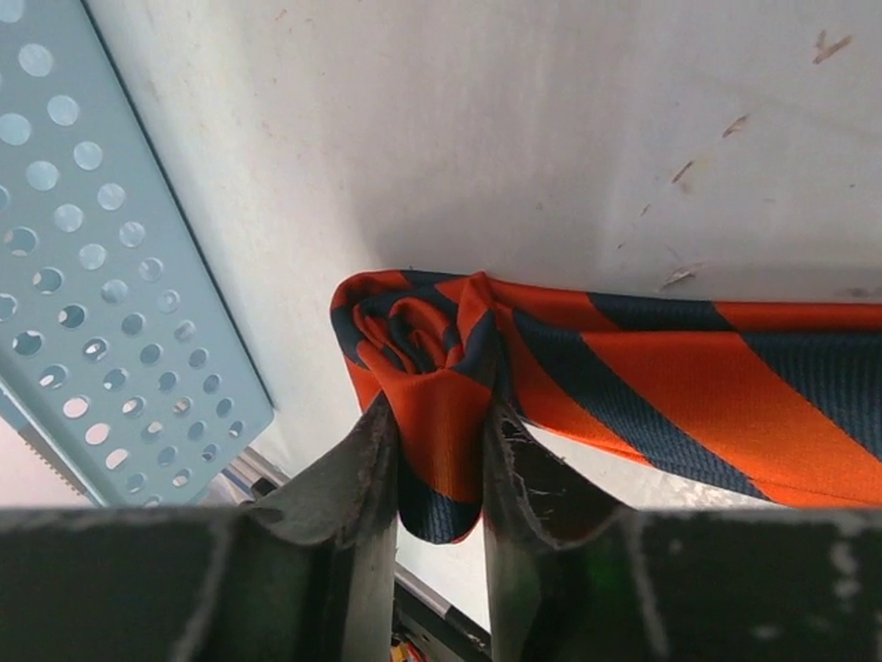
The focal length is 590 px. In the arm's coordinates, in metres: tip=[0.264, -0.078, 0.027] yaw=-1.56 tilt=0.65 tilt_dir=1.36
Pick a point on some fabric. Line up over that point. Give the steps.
Fabric: pixel (813, 406)
Where the gripper would land: (490, 356)
Error right in the picture ≈ 0.070 m
Error up in the picture ≈ 0.038 m, ignoring height (the point only appears below the landing spot because of the viewpoint)
Picture right, in the arm's axes = (cos(yaw), sin(yaw)) = (cos(-1.56), sin(-1.56)) = (0.011, -1.000)
Picture up, in the arm's axes = (-sin(yaw), cos(yaw)) = (1.000, 0.011)
Move = error right × picture right + error up × picture up = 0.070 × (0.011, -1.000) + 0.038 × (1.000, 0.011) = (0.039, -0.070) m
New position = tip + move = (0.264, -0.078) + (0.039, -0.070) = (0.303, -0.148) m
Distance to move = √(0.039² + (-0.070)²) = 0.080 m
Lined up before moving (within 0.02 m)? 0.080 ≥ 0.02, so no
